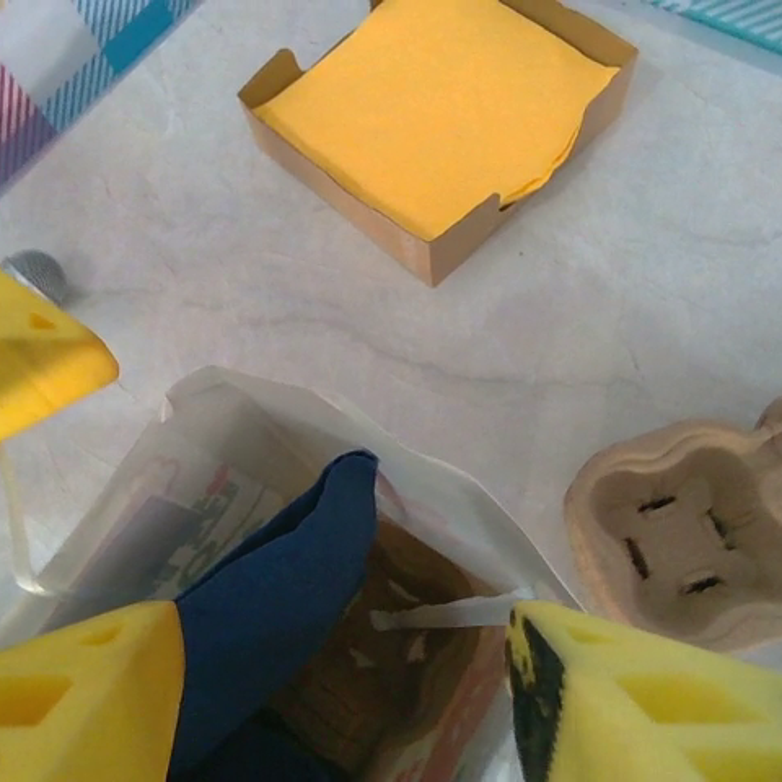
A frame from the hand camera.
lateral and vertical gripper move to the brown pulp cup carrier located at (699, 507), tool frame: right by 19.5 cm, down by 13.4 cm
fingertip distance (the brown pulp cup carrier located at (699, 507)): 31.8 cm
